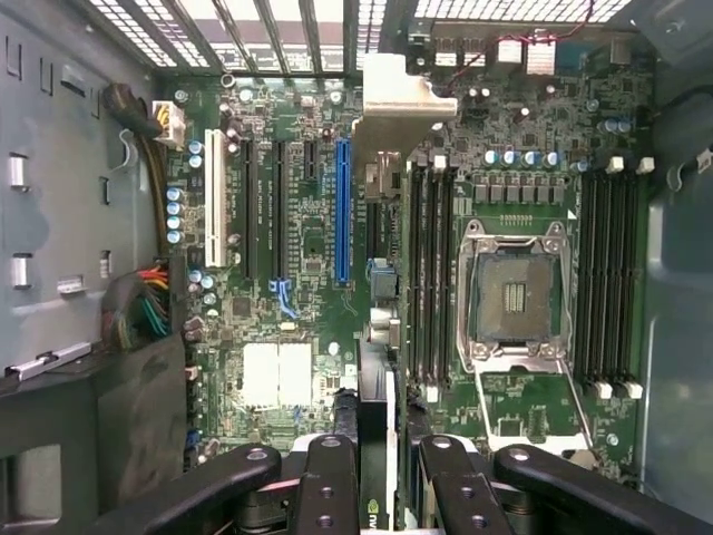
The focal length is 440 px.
Prompt: Which of these two is further from the camera: the gpu at (374, 424), the spot at (664, 356)?
Response: the spot at (664, 356)

Prompt: Tell me whether the spot at (178, 54) is closer to the camera than the spot at (18, 310).
Response: no

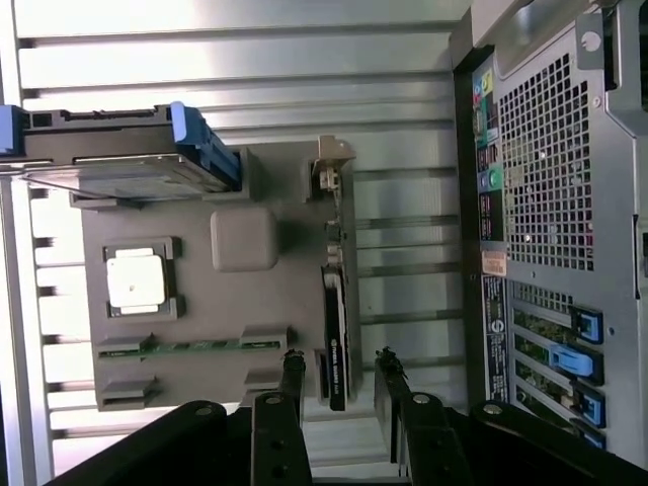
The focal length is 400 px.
Prompt: Which of these two is further from the camera: the gpu at (336, 315), the spot at (90, 324)?
Response: the spot at (90, 324)

Prompt: Tell me whether the spot at (156, 32) is closer to the camera than the spot at (250, 248).
Response: no

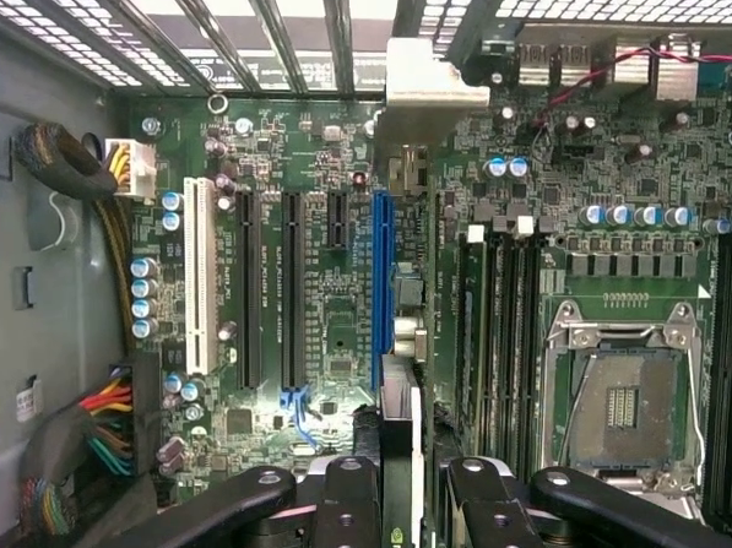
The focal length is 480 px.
Prompt: Which of these two is further from the camera: the CPU socket at (622, 405), the gpu at (402, 449)?
Response: the CPU socket

